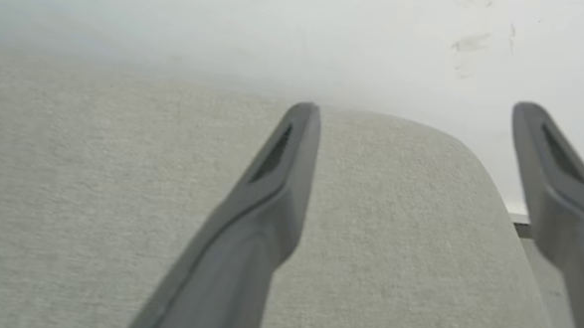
Input: Let me know the depth of the surface at [13, 100].
Output: 39.0 centimeters.
Input: Estimate the camera's range to the surface at [347, 255].
Output: 34.0 centimeters.
Input: Which lies at a shorter distance from the camera: the surface at [411, 216] or the surface at [537, 125]?
Output: The surface at [537, 125].
Input: how far the surface at [13, 100] from the surface at [537, 125]
Output: 38.8 centimeters.
Input: For the log: distance between the surface at [411, 216] and the surface at [4, 108]?
Output: 29.7 centimeters.
Input: Depth to the surface at [331, 322], please.
Output: 30.8 centimeters.
Input: Which has the larger distance to the camera, the surface at [4, 108] or the surface at [414, 298]?
Output: The surface at [4, 108].
